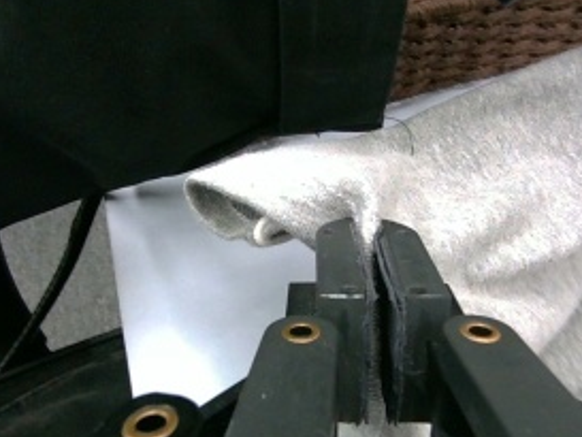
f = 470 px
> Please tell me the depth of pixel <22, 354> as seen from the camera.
42.5 cm
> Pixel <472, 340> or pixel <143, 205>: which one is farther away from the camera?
pixel <143, 205>
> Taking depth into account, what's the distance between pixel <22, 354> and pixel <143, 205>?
24.0 cm
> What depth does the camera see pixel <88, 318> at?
94.4 cm
